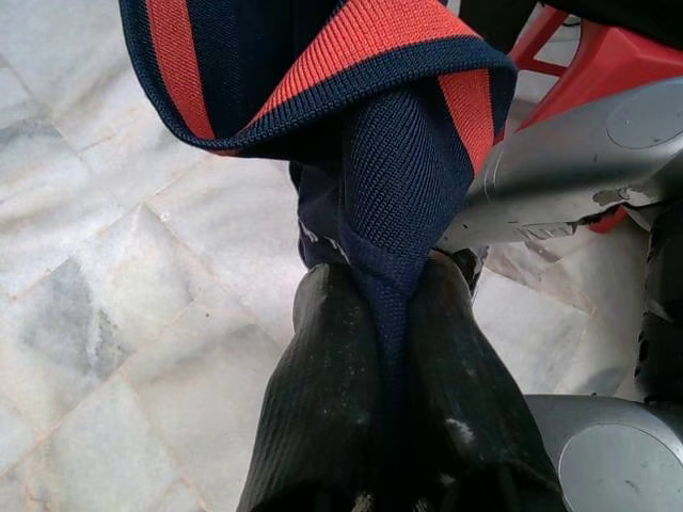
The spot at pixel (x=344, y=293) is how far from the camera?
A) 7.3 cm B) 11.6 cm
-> A) 7.3 cm
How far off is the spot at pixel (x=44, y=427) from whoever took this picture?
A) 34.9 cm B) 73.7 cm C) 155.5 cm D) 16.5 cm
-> B) 73.7 cm
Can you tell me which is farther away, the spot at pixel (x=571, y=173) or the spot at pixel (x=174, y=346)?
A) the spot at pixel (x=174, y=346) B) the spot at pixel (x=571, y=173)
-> A) the spot at pixel (x=174, y=346)
